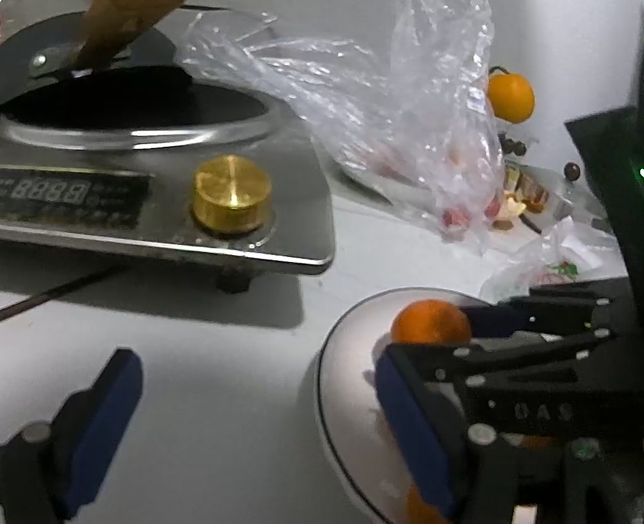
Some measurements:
(1) Measure the plate at (334,386) to the steel induction cooker at (108,190), straight line.
[a] 8.9cm [b] 15.9cm
Solution: b
(2) Measure pixel (39,294) to pixel (400,326), straight line.
[a] 43.2cm [b] 22.1cm
Solution: b
(3) Measure pixel (477,359) to pixel (502,64), straight line.
[a] 20.4cm [b] 38.5cm [c] 10.8cm [d] 72.8cm
Solution: d
(4) Measure pixel (233,406) to pixel (145,516), straight line.
[a] 16.0cm [b] 3.3cm [c] 7.3cm
Solution: c
(5) How far is the steel induction cooker at (108,190) from me, looking through this camera?
[a] 55.0cm [b] 94.6cm [c] 32.0cm [d] 18.6cm
Solution: d
(6) quick check: pixel (477,359) or the plate at (334,386) closer to cam?
[a] the plate at (334,386) [b] pixel (477,359)
Solution: b
